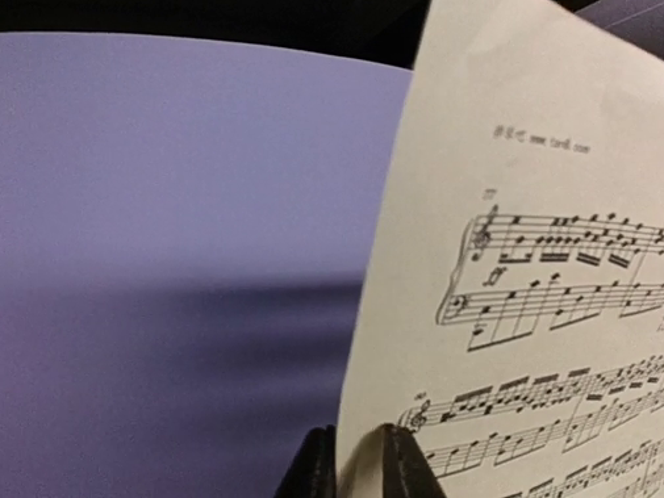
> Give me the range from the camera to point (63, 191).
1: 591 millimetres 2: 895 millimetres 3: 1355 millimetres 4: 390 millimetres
4
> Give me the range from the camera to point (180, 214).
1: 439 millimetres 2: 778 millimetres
1
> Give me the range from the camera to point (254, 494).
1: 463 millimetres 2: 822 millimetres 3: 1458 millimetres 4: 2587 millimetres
1
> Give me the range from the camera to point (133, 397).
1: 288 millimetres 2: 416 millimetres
2
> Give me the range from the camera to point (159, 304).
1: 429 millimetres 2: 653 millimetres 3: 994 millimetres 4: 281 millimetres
1
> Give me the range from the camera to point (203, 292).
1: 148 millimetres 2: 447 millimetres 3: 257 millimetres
2
